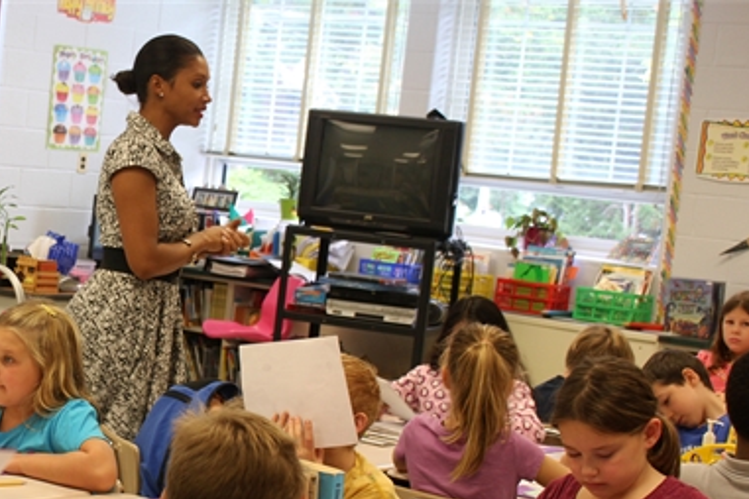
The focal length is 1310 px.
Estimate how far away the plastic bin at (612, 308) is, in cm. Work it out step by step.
Endpoints: (574, 301), (653, 312)
True span ≈ 38.1 cm
Span in pixels = √((653 − 574)² + (312 − 301)²) = 80 px
Distance = focal length × true span ÷ span in pixels = 1310 × 38.1 ÷ 80 = 623.9 cm
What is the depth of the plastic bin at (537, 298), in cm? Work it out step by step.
Endpoints: (494, 292), (568, 302)
True span ≈ 36.9 cm
Span in pixels = √((568 − 494)² + (302 − 292)²) = 75 px
Distance = focal length × true span ÷ span in pixels = 1310 × 36.9 ÷ 75 = 644.5 cm
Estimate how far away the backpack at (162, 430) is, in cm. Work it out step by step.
Endpoints: (228, 381), (139, 494)
True span ≈ 35.4 cm
Span in pixels = √((228 − 139)² + (494 − 381)²) = 144 px
Distance = focal length × true span ÷ span in pixels = 1310 × 35.4 ÷ 144 = 322.0 cm
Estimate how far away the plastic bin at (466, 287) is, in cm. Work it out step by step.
Endpoints: (432, 287), (494, 288)
True span ≈ 31.9 cm
Span in pixels = √((494 − 432)² + (288 − 287)²) = 62 px
Distance = focal length × true span ÷ span in pixels = 1310 × 31.9 ÷ 62 = 674.0 cm
